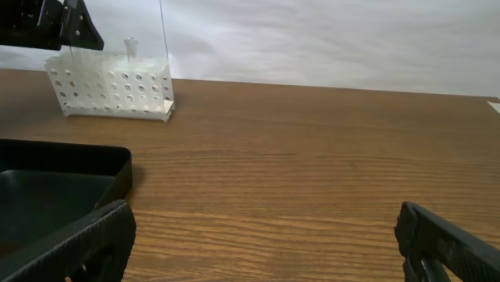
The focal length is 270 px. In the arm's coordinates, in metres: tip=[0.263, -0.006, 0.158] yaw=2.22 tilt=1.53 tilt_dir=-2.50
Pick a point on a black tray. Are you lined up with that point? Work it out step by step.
Black tray: pixel (61, 178)
Going straight down, the gripper lands: below the picture
Gap right in the picture: about -0.249 m
Gap up in the picture: about 0.189 m
Picture right, in the arm's axes = (cos(yaw), sin(yaw)) = (cos(2.22), sin(2.22)) = (-0.605, 0.797)
Picture up, in the arm's axes = (-sin(yaw), cos(yaw)) = (-0.797, -0.605)
Move = gap right * picture right + gap up * picture up = -0.249 * (-0.605, 0.797) + 0.189 * (-0.797, -0.605) = (0.000, -0.313) m
New position = tip + move = (0.263, -0.006) + (0.000, -0.313) = (0.263, -0.319) m
Length of the move = sqrt(0.000^2 + (-0.313)^2) = 0.313 m
Lined up (within 0.02 m)? 0.313 >= 0.02, so no
